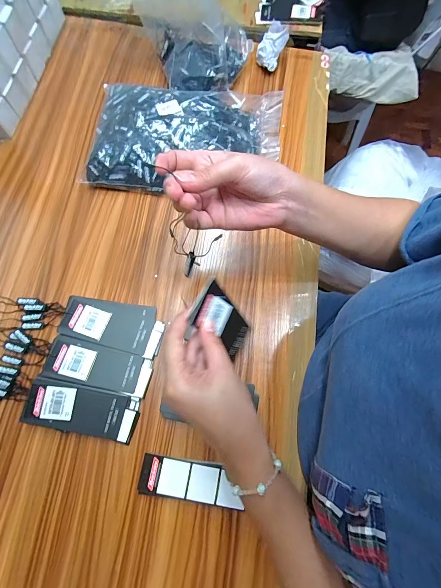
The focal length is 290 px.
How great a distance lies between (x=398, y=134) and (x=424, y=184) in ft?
3.26

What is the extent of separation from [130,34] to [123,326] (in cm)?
54.2

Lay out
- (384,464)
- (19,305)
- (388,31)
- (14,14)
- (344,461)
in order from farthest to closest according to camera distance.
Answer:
(388,31), (14,14), (19,305), (344,461), (384,464)

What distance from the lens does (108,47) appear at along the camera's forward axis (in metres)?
0.52

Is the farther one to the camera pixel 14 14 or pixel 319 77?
pixel 319 77

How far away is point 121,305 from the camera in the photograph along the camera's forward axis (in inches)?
14.82

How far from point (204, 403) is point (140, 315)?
184 millimetres

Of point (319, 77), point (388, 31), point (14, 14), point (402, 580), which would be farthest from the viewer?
point (388, 31)

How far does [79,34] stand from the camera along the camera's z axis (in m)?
0.52

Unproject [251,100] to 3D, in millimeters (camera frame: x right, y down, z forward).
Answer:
(49, -304, 452)

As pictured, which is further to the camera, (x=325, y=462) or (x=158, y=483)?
(x=158, y=483)

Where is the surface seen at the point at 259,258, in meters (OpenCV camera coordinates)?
(0.057, -0.051, 0.414)

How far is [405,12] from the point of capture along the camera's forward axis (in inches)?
30.44

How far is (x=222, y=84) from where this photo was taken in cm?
47.6

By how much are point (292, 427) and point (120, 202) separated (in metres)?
0.38

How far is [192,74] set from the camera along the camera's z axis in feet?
1.49

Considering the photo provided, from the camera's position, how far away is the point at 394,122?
165.2cm

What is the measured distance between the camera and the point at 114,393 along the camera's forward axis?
0.34 metres

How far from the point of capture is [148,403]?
34.6cm

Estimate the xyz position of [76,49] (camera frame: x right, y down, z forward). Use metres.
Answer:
(-0.258, -0.436, 0.514)

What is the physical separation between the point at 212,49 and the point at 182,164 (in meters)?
0.34

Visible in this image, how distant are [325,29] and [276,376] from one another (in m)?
1.00

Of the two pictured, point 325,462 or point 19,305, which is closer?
point 325,462
